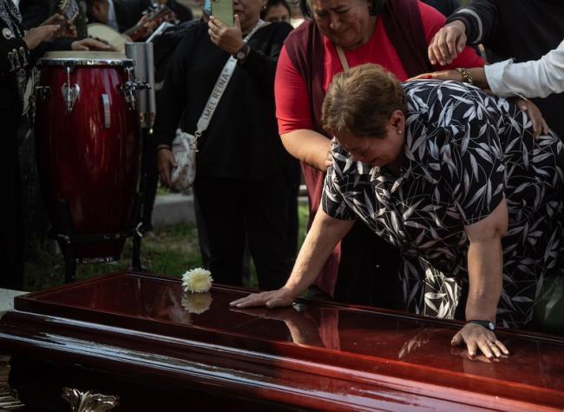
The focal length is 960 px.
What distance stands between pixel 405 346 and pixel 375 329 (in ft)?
0.53

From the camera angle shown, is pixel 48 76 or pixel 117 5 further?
pixel 117 5

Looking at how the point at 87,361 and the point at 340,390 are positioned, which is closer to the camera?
the point at 340,390

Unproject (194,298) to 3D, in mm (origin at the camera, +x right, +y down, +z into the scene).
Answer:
(-246, 261, 2703)

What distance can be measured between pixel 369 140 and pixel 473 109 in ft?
0.89

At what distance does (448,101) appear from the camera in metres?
2.29

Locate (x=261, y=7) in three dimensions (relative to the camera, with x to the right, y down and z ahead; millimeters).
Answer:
(-77, -752, 3637)

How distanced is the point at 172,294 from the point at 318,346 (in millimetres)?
721

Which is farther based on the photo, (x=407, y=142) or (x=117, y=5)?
(x=117, y=5)

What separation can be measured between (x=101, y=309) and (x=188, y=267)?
282cm

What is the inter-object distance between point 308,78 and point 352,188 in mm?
566

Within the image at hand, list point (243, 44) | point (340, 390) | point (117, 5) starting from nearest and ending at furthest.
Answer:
point (340, 390) < point (243, 44) < point (117, 5)

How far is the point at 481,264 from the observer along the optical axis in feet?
7.25

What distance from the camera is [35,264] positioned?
523cm

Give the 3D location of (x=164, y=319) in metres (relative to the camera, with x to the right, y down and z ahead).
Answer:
(-0.30, 0.29, 2.43)

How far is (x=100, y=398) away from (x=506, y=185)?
115 cm

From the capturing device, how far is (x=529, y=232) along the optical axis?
2.53 meters

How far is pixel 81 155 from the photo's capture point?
387cm

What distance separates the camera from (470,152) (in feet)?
7.27

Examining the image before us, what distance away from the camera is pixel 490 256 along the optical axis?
2213mm

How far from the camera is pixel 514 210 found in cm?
247

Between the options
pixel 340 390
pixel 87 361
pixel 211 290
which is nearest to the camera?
pixel 340 390

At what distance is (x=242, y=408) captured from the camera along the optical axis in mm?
2166
